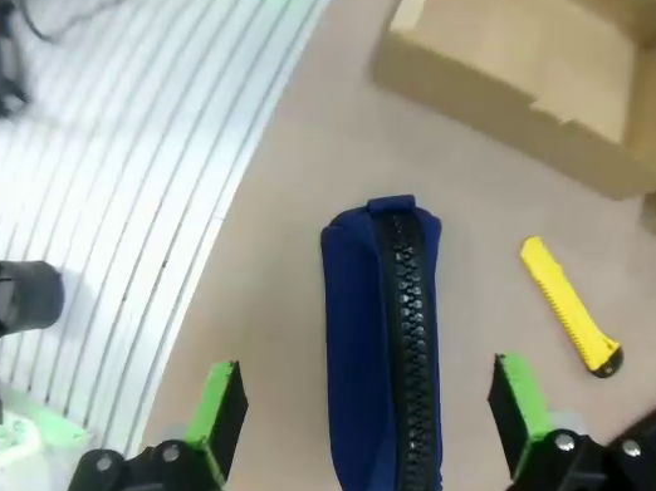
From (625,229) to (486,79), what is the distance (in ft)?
0.67

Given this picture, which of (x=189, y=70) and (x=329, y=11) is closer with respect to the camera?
(x=329, y=11)

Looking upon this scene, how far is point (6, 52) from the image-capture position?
45.4 centimetres

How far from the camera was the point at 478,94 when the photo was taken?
0.29 meters

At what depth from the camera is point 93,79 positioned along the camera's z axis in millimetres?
484

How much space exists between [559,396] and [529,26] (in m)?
0.33

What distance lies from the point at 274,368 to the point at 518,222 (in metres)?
0.23

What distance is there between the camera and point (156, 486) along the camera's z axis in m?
0.09

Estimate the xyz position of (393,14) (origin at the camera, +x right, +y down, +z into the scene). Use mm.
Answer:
(56, -201, 355)

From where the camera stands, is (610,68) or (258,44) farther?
(258,44)

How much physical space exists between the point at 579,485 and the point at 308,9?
1.807ft

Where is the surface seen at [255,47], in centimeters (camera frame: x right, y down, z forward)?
(-8.7, -23.5, 49.7)

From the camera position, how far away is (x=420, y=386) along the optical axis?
0.25m

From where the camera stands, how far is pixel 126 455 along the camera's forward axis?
0.46 meters

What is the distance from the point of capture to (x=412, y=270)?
0.25 meters

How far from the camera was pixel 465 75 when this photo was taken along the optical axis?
0.911 ft

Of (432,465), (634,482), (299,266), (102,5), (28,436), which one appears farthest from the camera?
(102,5)

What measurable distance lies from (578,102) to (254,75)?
1.148ft

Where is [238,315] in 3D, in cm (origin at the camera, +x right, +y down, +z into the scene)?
(-6.8, 5.3, 33.5)

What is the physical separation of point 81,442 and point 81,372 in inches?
3.49

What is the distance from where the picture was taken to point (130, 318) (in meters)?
0.47

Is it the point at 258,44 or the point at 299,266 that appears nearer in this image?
the point at 299,266

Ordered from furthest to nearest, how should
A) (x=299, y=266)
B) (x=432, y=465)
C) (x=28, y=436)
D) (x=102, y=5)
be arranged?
(x=102, y=5) → (x=28, y=436) → (x=299, y=266) → (x=432, y=465)
